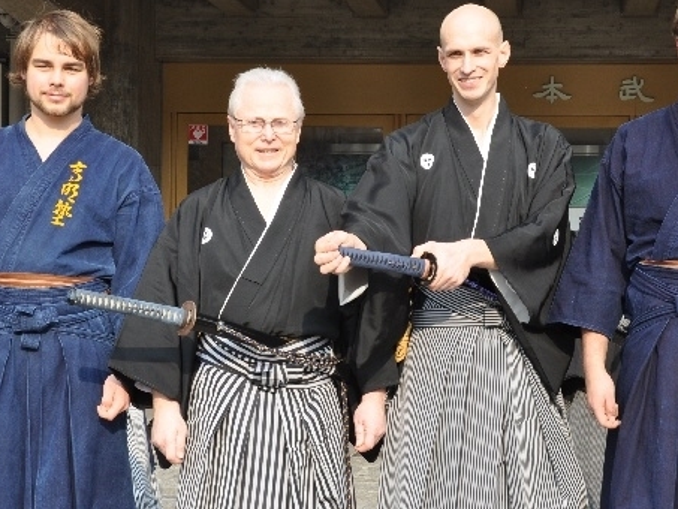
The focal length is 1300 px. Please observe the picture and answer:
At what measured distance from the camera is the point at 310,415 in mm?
3437

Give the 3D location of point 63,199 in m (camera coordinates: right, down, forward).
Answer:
(-0.74, -0.15, 3.52)

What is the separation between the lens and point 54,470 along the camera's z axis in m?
3.43

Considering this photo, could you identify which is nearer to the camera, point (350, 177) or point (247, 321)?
point (247, 321)

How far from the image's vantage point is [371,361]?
349 cm

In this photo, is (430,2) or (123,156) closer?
(123,156)

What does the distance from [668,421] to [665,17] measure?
7.22 meters

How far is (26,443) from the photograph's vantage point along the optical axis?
346cm

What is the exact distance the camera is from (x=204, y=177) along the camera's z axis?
10.6 m

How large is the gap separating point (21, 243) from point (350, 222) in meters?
0.87

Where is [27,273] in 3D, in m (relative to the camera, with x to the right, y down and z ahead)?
(-0.82, 0.05, 3.46)

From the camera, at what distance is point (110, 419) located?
3493mm

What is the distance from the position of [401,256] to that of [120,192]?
85 cm

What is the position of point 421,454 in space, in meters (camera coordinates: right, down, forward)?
(0.22, 0.55, 3.53)

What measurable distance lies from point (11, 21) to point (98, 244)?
6.35m

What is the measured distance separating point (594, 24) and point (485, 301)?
22.6 feet

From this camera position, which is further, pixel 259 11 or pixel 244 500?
pixel 259 11

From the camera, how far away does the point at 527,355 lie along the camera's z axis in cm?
356

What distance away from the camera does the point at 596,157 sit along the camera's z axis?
10275mm

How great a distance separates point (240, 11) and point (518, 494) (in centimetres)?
727

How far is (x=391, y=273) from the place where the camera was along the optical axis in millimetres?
3403
